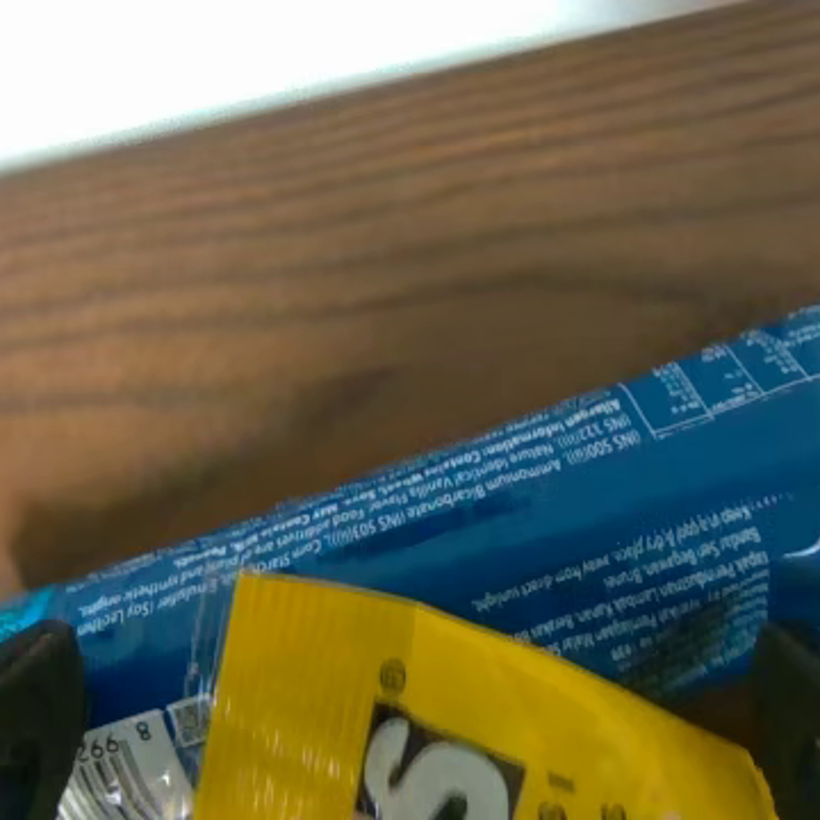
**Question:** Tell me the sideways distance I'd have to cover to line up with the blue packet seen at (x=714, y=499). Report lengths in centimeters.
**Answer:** Right 3.9 cm.

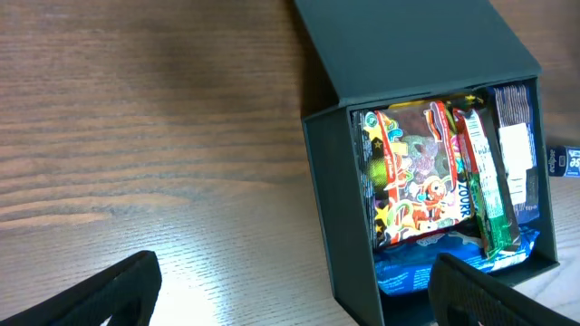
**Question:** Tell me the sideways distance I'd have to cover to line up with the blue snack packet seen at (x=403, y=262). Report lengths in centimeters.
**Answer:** Right 9.2 cm.

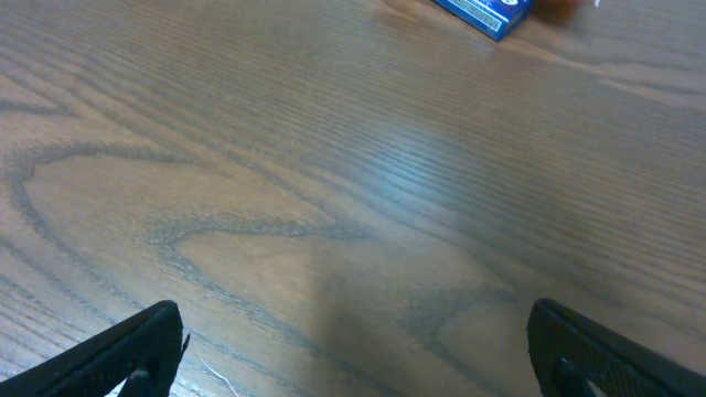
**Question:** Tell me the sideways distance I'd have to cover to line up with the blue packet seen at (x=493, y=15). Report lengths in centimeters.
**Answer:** Right 10.2 cm.

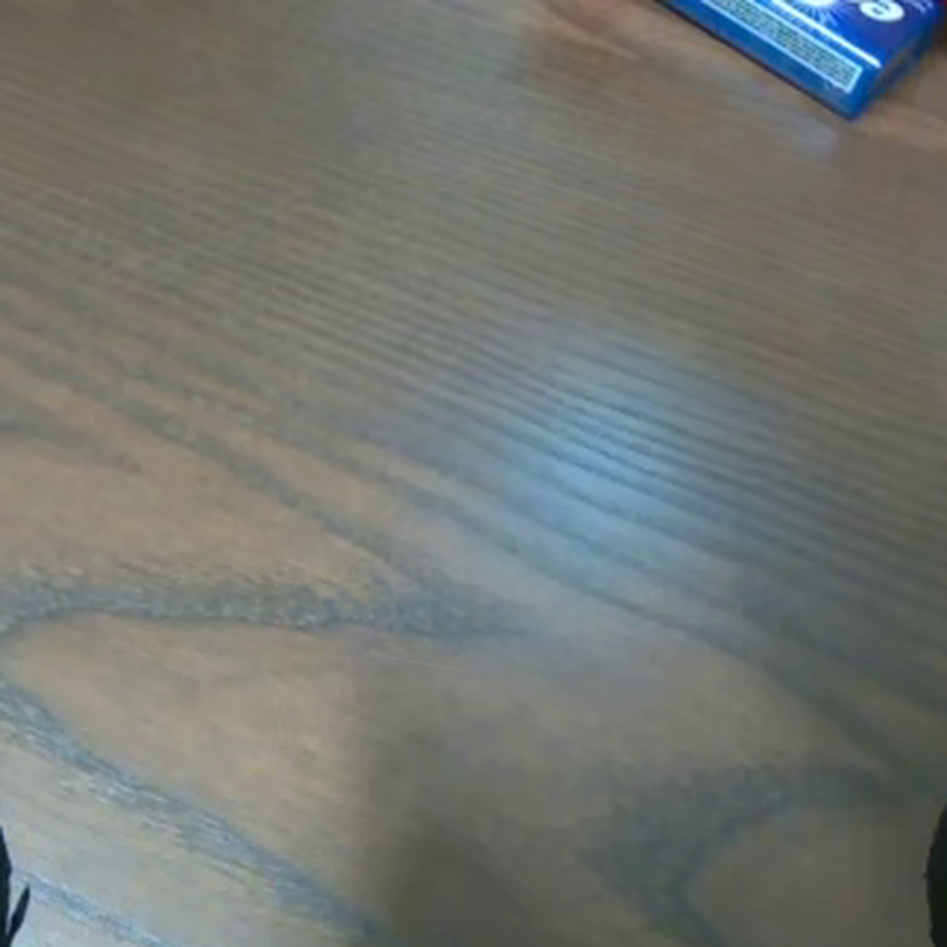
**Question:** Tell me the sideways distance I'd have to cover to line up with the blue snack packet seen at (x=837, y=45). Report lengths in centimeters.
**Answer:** Right 10.2 cm.

